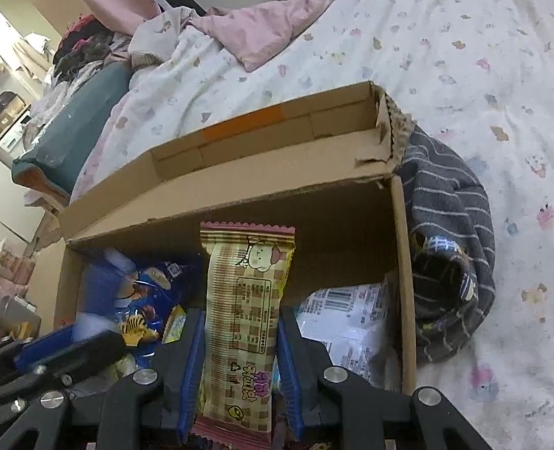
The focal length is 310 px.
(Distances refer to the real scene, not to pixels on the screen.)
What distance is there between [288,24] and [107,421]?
30.56 inches

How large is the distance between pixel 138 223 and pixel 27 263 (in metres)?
2.346

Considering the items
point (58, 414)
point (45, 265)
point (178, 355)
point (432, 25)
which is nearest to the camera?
point (58, 414)

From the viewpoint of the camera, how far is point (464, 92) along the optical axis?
0.318 m

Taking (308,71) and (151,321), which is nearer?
(151,321)

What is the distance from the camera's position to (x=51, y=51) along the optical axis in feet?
6.795

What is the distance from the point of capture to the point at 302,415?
68mm

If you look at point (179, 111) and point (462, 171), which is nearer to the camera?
point (462, 171)

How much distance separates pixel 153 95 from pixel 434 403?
2.081 feet

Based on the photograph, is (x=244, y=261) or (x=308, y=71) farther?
(x=308, y=71)

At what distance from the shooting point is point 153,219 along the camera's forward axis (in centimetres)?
20.3

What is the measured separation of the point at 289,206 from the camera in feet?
0.588

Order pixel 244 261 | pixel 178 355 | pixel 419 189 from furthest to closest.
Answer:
pixel 419 189
pixel 244 261
pixel 178 355

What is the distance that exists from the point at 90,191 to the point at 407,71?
440mm

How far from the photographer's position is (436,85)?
34.6 centimetres

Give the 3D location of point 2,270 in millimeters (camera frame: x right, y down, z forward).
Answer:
(-1911, 300, 1555)

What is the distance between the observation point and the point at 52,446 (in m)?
0.042

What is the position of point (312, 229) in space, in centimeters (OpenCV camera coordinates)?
(2.4, 0.3, 21.2)

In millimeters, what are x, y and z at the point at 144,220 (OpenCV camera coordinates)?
(-92, -3, 206)

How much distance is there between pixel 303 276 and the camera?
0.254 metres

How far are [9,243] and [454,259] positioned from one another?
262.6 centimetres

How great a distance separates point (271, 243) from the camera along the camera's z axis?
0.381 feet

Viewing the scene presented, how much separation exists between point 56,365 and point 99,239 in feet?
0.464
